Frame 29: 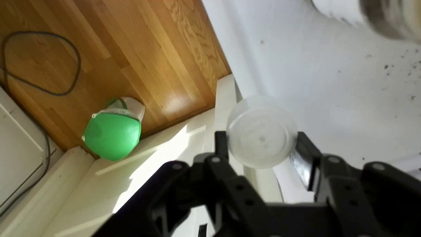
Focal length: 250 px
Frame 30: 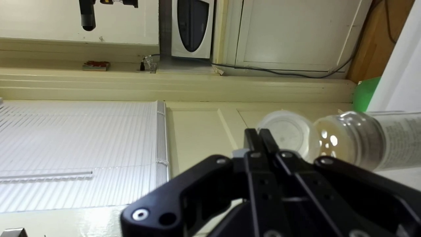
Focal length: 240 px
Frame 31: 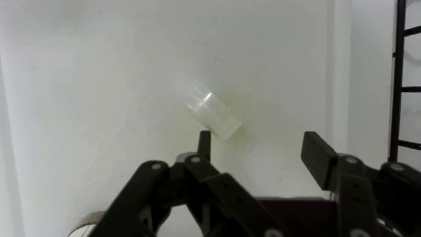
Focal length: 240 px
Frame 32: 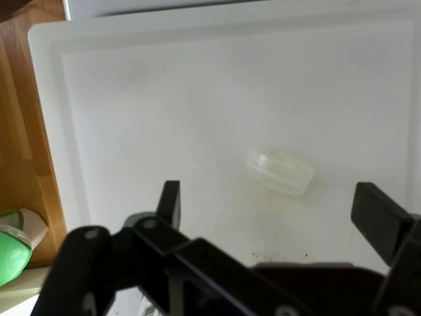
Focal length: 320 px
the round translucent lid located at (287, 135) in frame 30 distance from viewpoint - 0.186 m
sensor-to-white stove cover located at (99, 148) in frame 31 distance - 0.187 m
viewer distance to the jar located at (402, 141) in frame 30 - 0.155 m
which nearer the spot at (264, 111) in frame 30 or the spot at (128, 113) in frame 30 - The spot at (128, 113) in frame 30
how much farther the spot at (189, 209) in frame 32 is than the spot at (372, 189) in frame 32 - 0.107 m
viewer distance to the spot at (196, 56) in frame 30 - 1.689 m
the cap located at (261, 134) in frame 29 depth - 0.156 m
